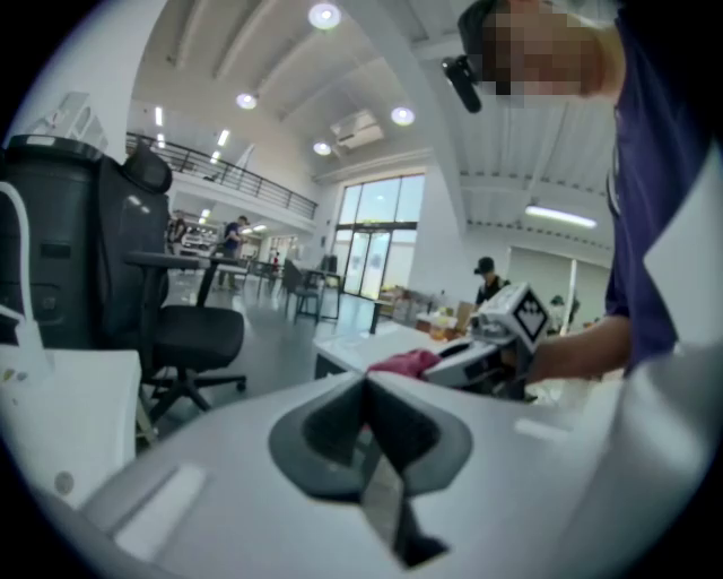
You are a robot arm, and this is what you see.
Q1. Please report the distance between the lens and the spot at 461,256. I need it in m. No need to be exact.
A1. 3.6 m

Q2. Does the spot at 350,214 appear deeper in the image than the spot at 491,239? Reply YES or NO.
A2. YES

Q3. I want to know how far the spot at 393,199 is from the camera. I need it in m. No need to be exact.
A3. 4.9 m

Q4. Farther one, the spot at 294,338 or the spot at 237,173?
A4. the spot at 237,173

